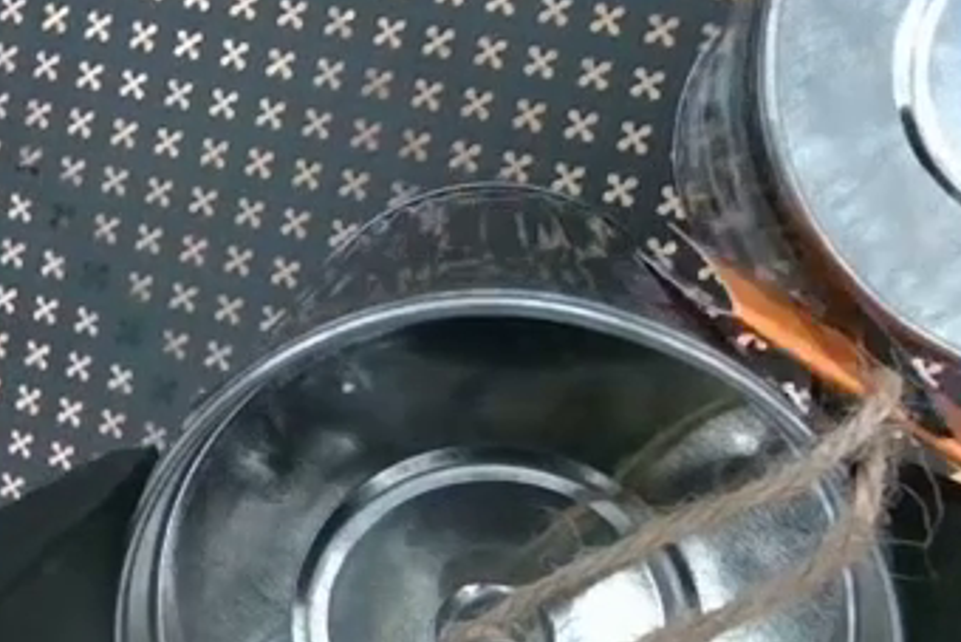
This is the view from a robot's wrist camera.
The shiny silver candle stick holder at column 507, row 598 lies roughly 0.03 m from the fingertips.
